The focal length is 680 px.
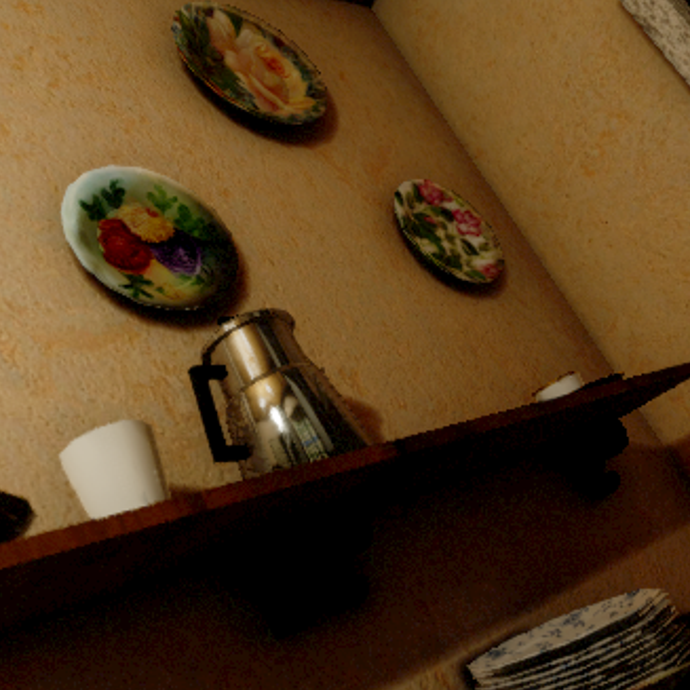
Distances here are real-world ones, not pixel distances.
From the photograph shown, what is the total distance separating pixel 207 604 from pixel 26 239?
0.61 metres

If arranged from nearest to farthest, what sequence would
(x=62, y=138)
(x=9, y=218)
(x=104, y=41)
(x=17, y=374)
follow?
(x=17, y=374) → (x=9, y=218) → (x=62, y=138) → (x=104, y=41)

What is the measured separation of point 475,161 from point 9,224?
1300 millimetres

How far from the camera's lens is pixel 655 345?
165 cm

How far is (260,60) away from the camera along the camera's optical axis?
64.4 inches

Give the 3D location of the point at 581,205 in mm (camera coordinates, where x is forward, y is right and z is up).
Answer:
(1754, 531, 308)

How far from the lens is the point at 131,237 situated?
1.10 meters

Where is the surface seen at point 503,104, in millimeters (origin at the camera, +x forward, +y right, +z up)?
(1883, 372, 582)

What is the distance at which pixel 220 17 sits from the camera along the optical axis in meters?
1.60

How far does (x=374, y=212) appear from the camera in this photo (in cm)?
156

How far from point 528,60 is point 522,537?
118cm

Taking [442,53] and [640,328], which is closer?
[640,328]

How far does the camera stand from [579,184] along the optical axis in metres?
1.76

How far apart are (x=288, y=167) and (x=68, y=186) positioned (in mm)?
537

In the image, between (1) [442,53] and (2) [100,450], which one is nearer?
(2) [100,450]

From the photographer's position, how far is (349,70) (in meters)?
1.87

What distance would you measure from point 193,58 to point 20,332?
31.9 inches

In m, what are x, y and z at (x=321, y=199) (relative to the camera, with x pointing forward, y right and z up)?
(1.48, -0.06, 0.29)

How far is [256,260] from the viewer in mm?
1255

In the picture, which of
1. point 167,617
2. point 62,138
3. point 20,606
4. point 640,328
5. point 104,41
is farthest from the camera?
point 640,328

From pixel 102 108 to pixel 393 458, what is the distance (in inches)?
35.8

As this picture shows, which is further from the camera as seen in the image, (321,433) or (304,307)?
(304,307)

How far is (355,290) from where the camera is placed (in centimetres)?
136
